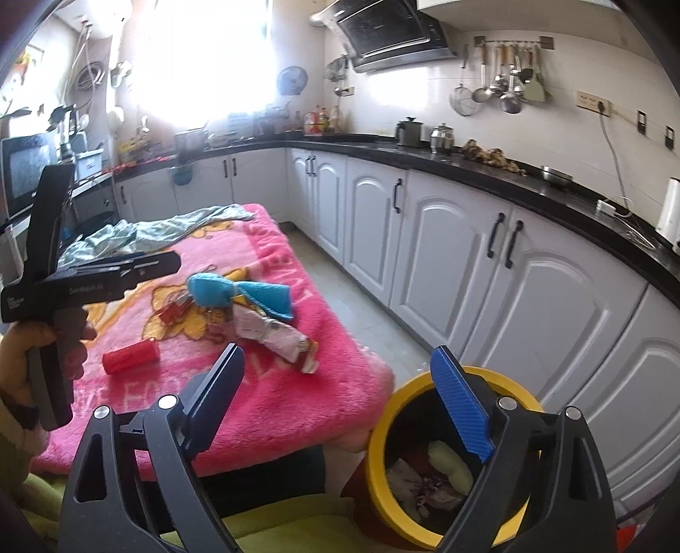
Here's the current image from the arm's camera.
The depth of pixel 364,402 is 26 cm.
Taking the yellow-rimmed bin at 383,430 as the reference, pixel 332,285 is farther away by 116 cm.
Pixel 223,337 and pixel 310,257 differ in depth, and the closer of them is pixel 223,337.
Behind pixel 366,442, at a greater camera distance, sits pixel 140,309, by 10 cm.
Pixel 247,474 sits 23 cm from the camera.
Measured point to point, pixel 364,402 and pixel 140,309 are 40 cm apart.
